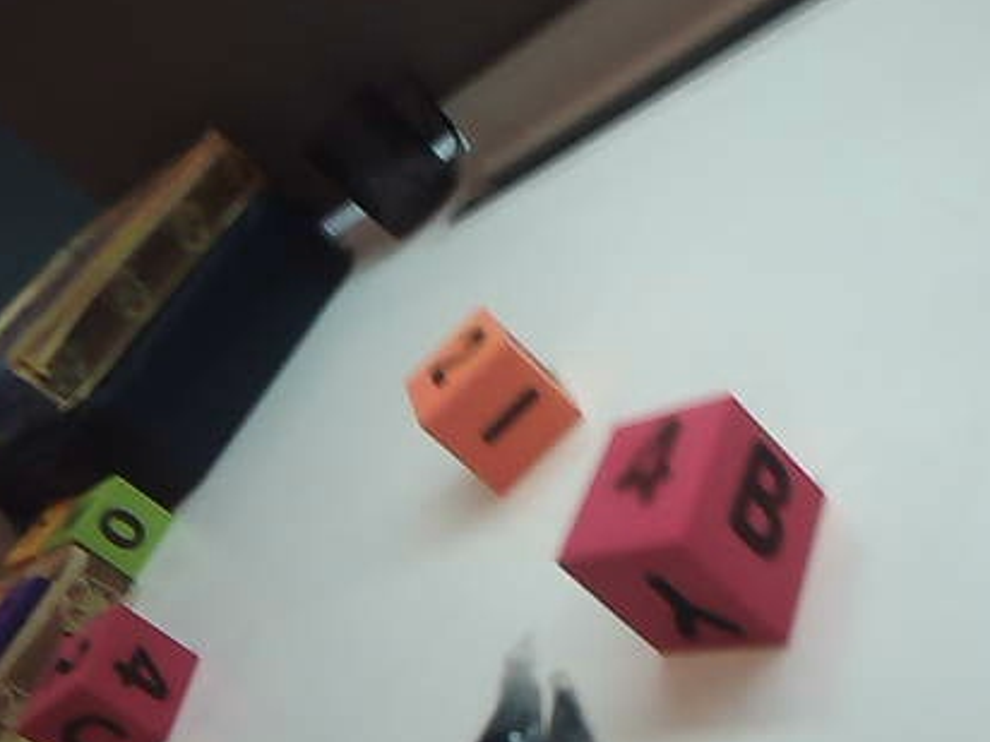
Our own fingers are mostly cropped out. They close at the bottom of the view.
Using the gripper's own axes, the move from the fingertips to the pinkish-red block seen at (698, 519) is 2.0 cm to the right, 12.5 cm down and 15.6 cm forward.
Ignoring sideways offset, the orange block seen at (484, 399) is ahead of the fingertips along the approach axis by 30.3 cm.
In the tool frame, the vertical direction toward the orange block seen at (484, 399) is down.
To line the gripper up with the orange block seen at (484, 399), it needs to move 6.5 cm to the left.
